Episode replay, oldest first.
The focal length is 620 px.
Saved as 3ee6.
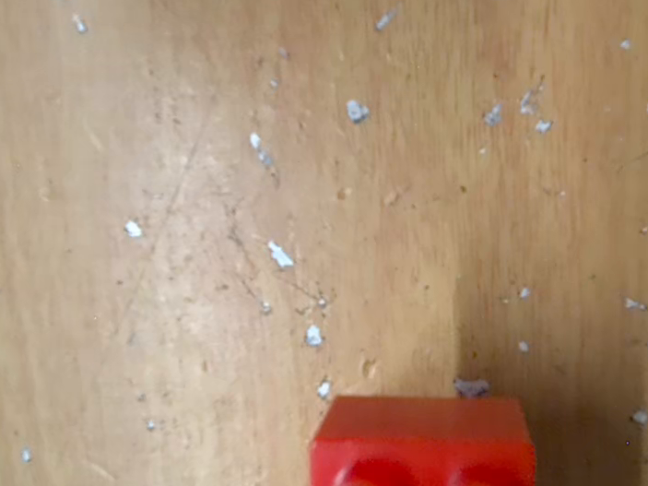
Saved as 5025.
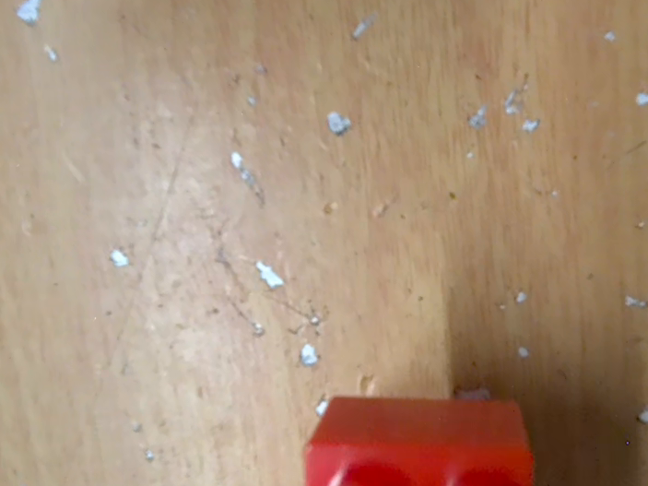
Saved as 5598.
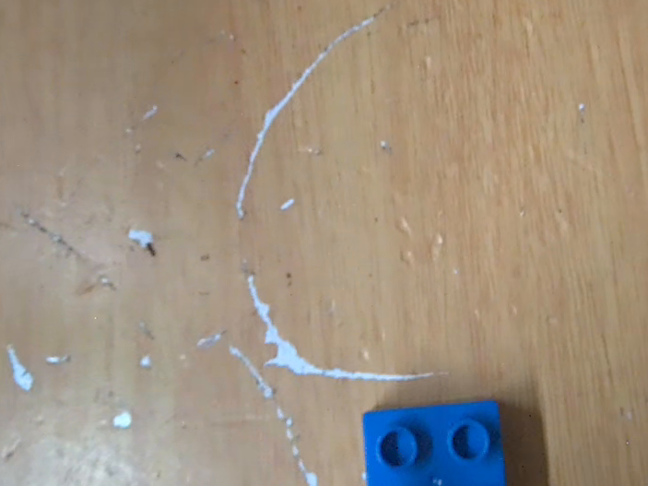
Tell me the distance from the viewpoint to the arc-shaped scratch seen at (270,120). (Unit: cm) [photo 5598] 17.7 centimetres.
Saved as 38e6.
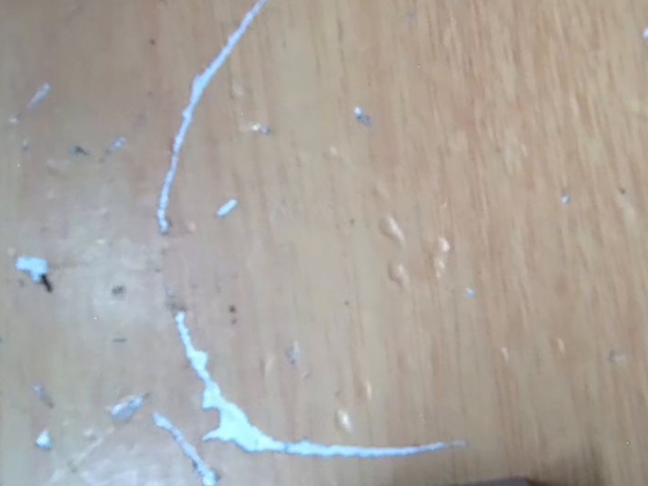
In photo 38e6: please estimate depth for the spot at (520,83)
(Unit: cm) 11.3 centimetres.
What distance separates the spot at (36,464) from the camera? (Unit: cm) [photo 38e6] 12.3 centimetres.
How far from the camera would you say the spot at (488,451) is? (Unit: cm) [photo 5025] 7.7 centimetres.
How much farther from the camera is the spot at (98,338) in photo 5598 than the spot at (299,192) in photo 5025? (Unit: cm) 3.3 centimetres.
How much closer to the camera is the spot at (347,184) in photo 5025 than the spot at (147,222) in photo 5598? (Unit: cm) 3.9 centimetres.
